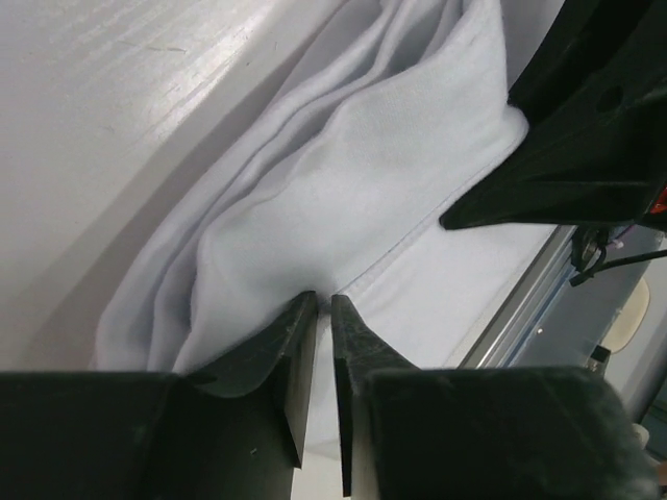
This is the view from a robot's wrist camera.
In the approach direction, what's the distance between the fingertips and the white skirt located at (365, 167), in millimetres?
roughly 27 mm

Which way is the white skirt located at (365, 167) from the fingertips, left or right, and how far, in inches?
0.6 in right

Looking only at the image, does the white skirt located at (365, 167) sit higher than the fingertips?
yes

